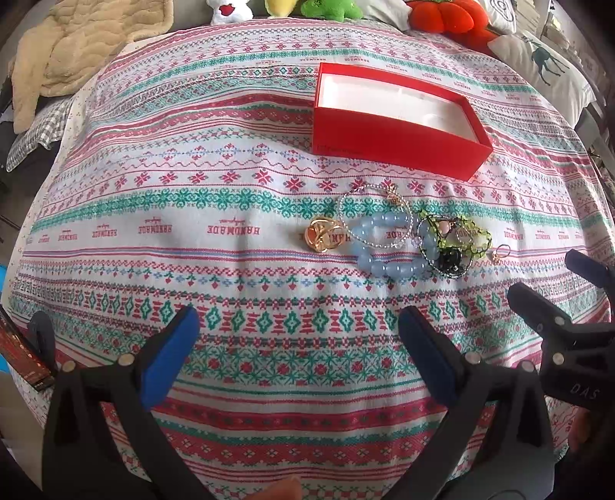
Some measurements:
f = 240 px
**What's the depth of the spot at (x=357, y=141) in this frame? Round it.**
The depth is 0.20 m.

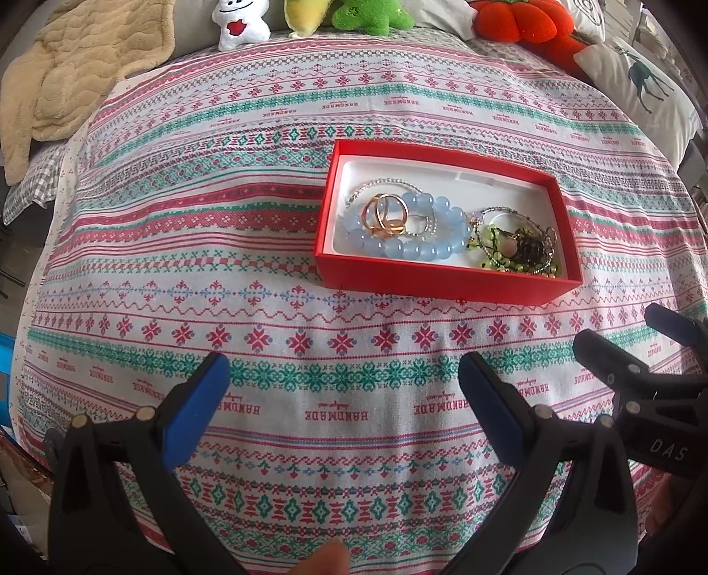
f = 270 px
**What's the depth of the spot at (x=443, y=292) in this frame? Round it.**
The depth is 0.18 m.

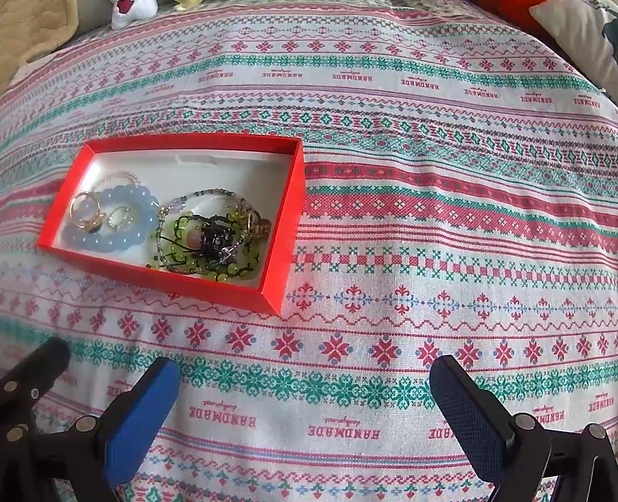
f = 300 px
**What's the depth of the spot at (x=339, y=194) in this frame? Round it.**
The depth is 0.21 m.

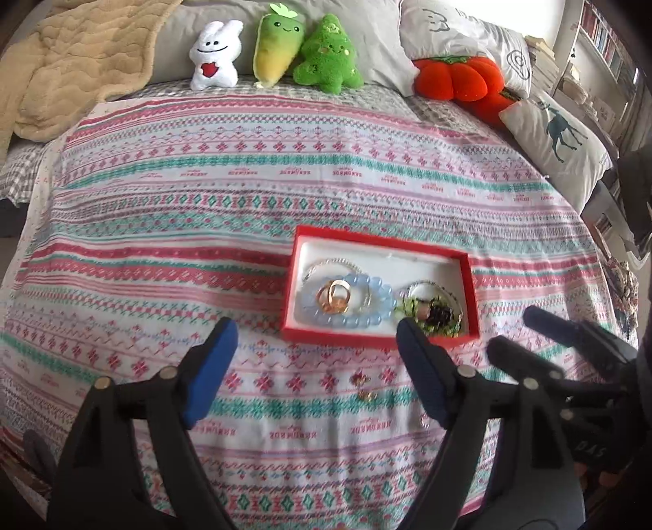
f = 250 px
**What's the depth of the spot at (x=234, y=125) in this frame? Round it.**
The depth is 0.34 m.

